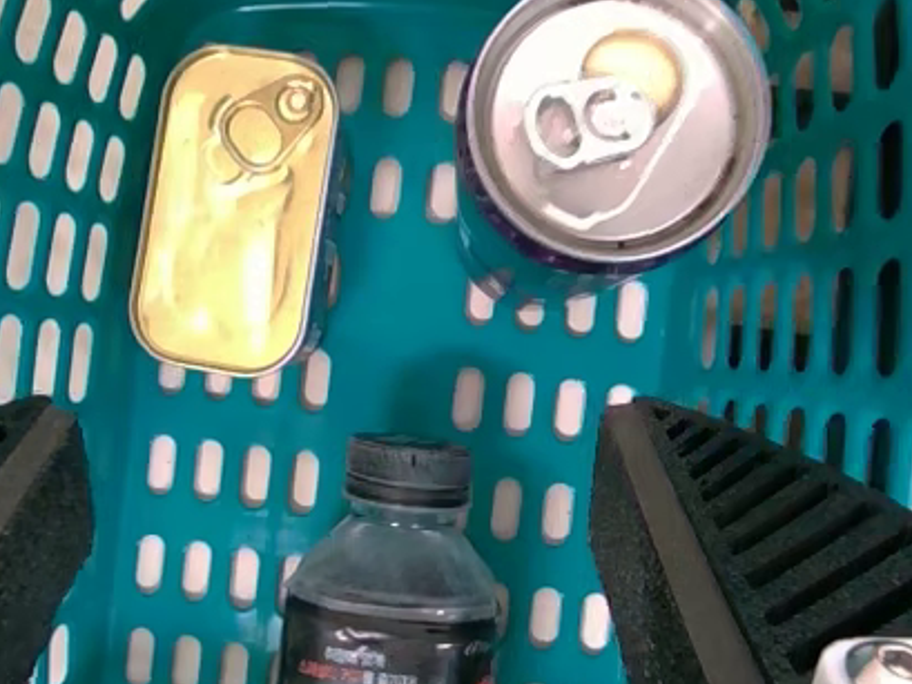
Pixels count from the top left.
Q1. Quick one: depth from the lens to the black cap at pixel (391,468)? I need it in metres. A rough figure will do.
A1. Depth: 0.26 metres.

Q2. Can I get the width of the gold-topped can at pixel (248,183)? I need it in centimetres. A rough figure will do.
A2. Close to 6 centimetres.

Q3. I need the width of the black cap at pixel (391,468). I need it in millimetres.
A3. The black cap at pixel (391,468): about 20 millimetres.

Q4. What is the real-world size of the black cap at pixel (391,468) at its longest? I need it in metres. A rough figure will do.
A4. Roughly 0.04 metres.

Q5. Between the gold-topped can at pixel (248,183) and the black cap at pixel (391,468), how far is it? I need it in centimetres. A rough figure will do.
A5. It's about 10 centimetres.

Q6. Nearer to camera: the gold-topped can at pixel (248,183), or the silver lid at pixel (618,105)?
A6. The silver lid, by the look of it.

